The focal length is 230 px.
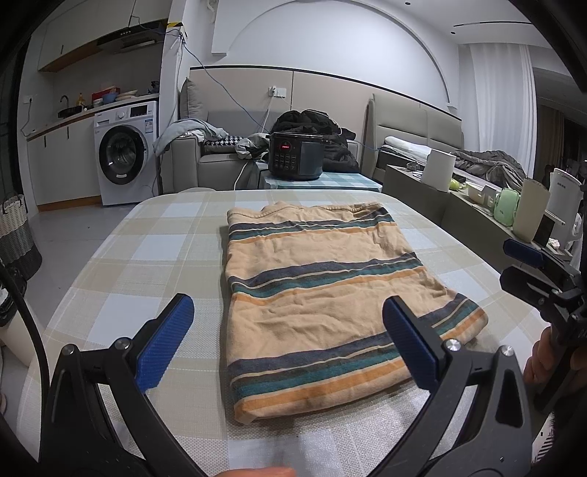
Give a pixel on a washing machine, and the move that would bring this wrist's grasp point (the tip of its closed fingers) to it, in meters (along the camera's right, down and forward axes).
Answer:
(125, 158), offset (-1.473, -0.709, 1.445)

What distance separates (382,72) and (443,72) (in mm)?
1482

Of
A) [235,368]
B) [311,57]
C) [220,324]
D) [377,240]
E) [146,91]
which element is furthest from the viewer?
[311,57]

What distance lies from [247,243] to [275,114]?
2472 millimetres

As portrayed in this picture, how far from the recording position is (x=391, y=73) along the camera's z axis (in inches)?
95.06

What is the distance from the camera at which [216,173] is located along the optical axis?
1.598 m

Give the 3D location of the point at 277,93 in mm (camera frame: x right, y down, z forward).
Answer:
(-124, -1667, 2328)

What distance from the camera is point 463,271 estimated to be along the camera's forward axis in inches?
12.67

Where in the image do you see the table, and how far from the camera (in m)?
(154,264), 0.300 m

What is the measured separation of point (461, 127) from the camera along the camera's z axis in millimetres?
2804

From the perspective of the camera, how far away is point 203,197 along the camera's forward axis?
569 mm

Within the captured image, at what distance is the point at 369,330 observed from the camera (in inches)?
7.20

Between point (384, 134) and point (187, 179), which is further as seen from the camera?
point (384, 134)

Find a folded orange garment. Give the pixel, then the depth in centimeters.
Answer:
[323,294], 22.9 centimeters

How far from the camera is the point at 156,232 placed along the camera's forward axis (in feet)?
1.278

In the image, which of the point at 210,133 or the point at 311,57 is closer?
the point at 210,133

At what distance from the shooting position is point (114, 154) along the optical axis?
1530 mm

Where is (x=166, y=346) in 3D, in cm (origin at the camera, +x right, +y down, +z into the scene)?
(-5.1, 4.8, 7.6)

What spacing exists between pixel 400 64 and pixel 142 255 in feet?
12.530

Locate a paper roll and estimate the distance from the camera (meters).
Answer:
[438,171], 0.644 meters

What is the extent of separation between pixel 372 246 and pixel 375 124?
9.340 ft

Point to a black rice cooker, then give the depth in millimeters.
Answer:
(295, 156), 1029 millimeters
